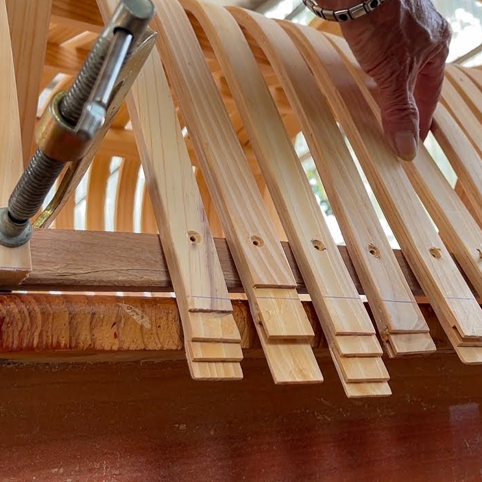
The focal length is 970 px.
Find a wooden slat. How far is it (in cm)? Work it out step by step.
Pixel: (301, 210)
Endpoints: (217, 7), (371, 394)
Size in the image = sqrt((371 - 217)^2 + (394 - 7)^2) = 417 px
Physical size: about 23.9 cm
Distance = focal length * physical size / size in the image = 970 * 23.9 / 417 = 55.6 cm
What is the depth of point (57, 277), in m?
0.48
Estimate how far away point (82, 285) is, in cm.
48.6
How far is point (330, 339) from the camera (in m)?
0.50
